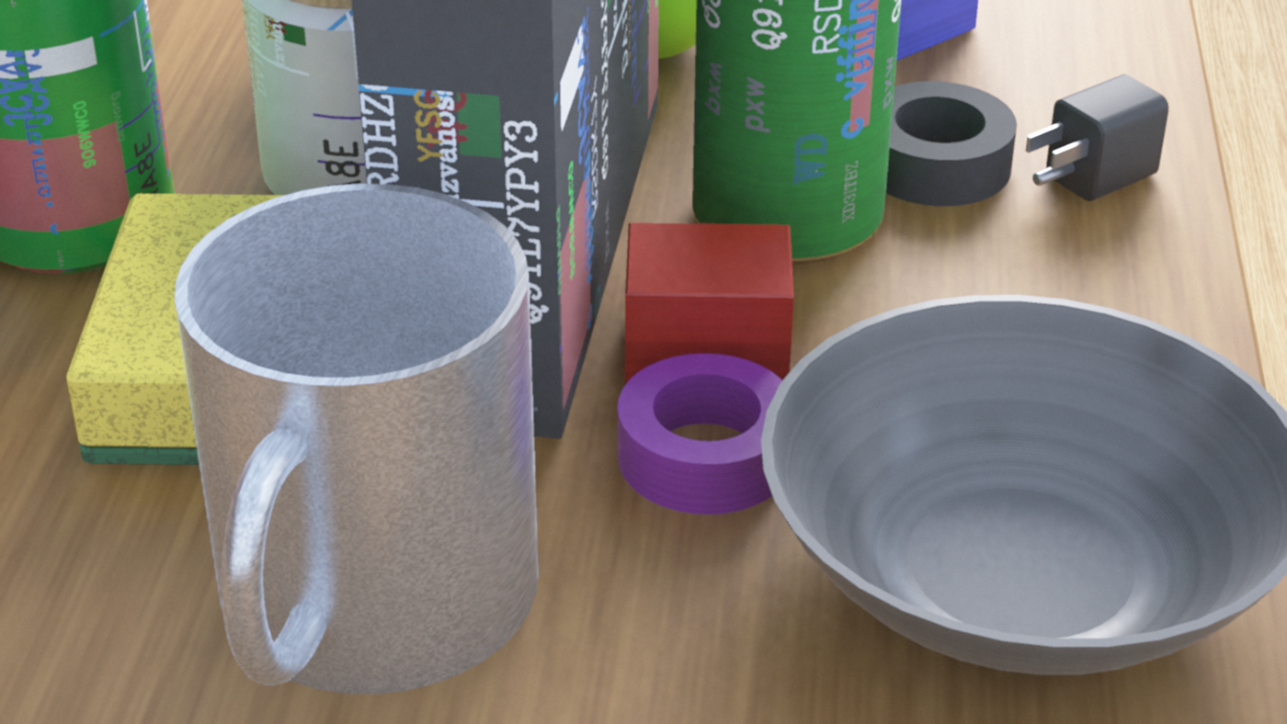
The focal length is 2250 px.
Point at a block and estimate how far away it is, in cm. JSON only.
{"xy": [709, 293], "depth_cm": 67.8}
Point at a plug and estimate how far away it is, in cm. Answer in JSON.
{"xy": [1103, 138], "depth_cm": 76.7}
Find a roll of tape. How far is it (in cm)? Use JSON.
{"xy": [964, 148], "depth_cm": 77.8}
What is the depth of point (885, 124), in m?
0.738
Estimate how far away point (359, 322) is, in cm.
62.6
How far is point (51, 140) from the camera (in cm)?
71.1
